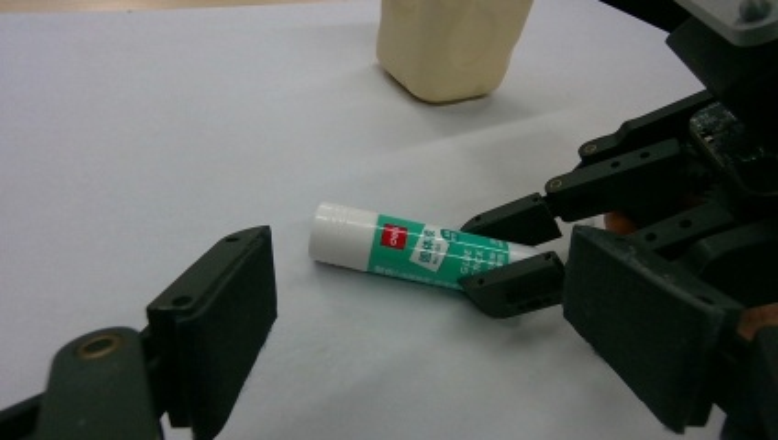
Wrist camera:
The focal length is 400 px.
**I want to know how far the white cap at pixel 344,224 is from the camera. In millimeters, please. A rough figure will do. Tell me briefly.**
From the lens, the white cap at pixel 344,224 is about 167 mm away.

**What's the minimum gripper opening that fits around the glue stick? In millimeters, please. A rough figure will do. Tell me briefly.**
The estimated width of the glue stick is 24 mm.

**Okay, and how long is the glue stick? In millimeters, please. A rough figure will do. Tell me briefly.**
End to end, the glue stick spans about 77 mm.

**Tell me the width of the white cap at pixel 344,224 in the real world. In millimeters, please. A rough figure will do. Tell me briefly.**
The white cap at pixel 344,224 measures 25 mm across.

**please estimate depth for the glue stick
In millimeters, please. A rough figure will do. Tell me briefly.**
The camera sees the glue stick at a depth of 166 mm.

